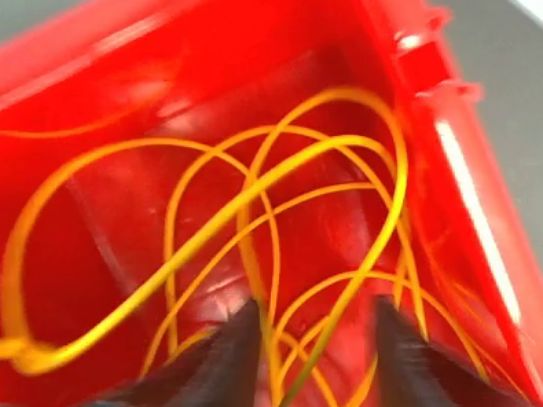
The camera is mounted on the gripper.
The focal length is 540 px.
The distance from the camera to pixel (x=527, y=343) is 0.095 m.
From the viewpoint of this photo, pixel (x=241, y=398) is 0.101 m away.
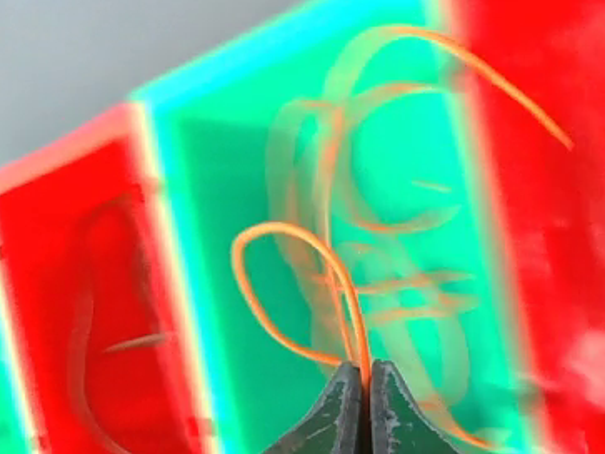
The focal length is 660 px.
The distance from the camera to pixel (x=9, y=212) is 0.316 m.
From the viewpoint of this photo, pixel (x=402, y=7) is 0.183 m away.
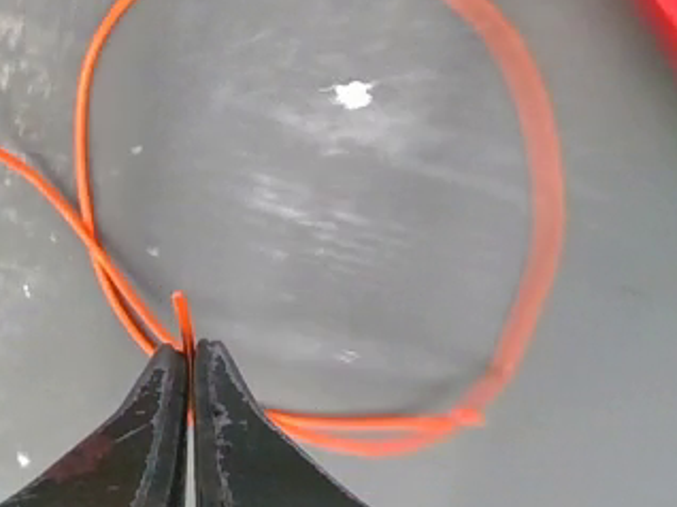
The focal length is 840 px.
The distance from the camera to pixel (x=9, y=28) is 0.162 m.
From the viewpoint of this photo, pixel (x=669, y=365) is 0.224 m away.
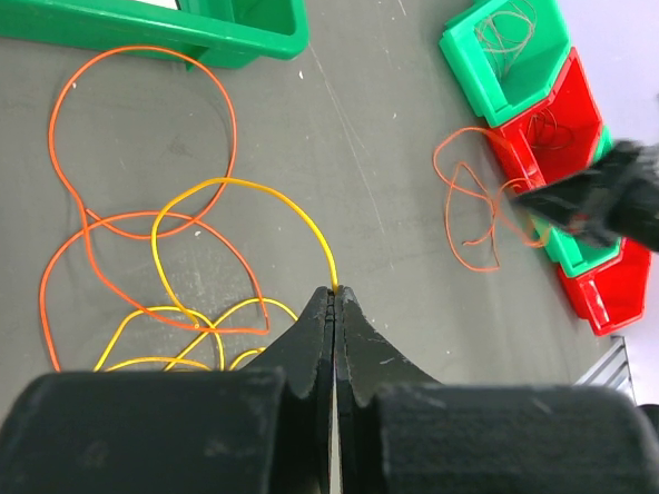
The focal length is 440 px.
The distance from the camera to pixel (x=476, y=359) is 0.465 m.
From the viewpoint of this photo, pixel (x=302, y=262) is 0.327 m away.
